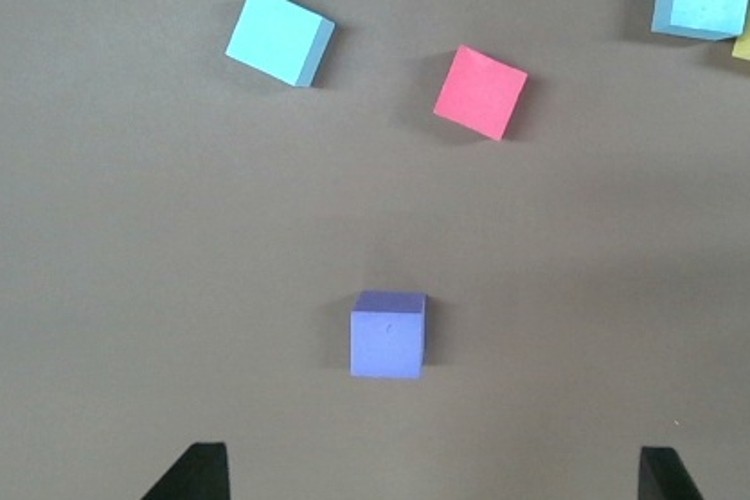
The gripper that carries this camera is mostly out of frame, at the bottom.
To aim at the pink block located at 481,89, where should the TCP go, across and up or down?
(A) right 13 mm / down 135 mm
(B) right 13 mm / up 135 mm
B
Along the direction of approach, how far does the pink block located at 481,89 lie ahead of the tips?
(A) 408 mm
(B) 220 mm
A
